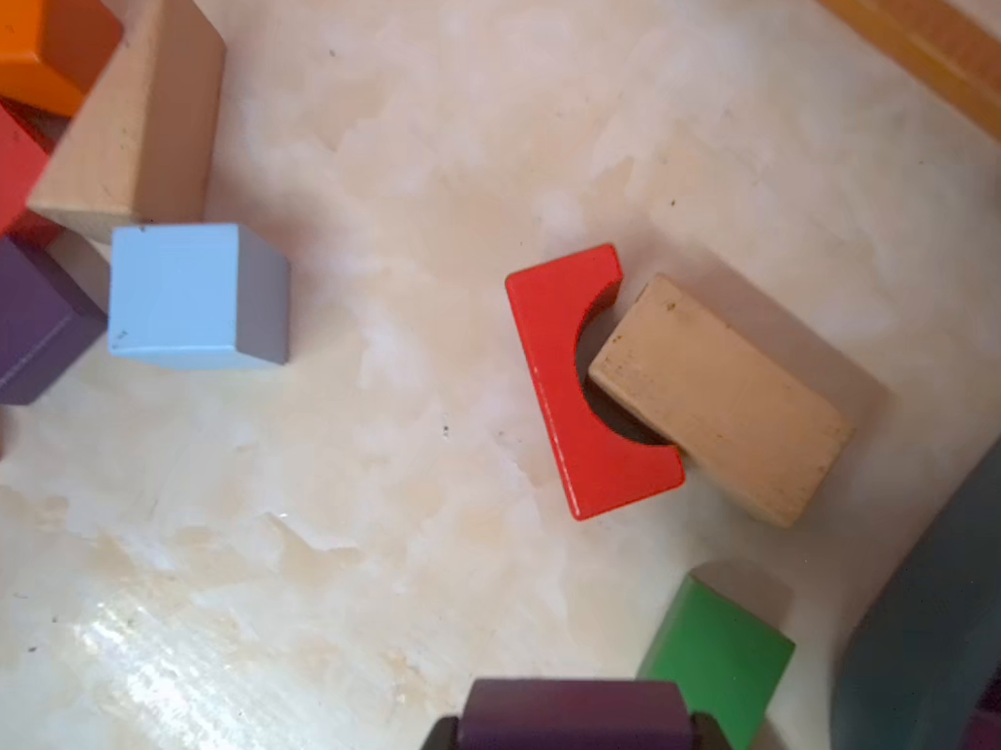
If you nudge a selection box from the tan block near (766,435) to the purple brick near (15,322) on this image using arrow keys, do you press left or right? -> left
Say the green block near (720,653) is blown rightward. Does it drift toward the middle or the edge of the image? -> the edge
If a divider were set up midway between the purple brick near (15,322) and the tan block near (766,435), which compartment would the purple brick near (15,322) end up in, from the camera's view: left or right? -> left
To blur out the green block near (720,653) for privacy, which half of the image should I blur, right or left? -> right
